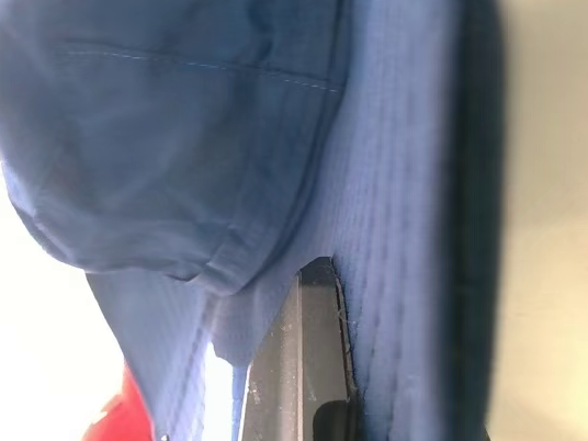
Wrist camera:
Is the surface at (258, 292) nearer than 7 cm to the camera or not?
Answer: nope
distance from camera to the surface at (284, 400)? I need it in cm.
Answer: around 6.1 cm
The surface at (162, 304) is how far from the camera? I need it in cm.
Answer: around 19.9 cm
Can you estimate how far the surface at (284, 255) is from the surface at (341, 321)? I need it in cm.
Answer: around 7.0 cm
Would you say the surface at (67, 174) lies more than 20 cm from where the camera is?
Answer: nope
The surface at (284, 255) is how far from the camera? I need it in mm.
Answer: around 141 mm
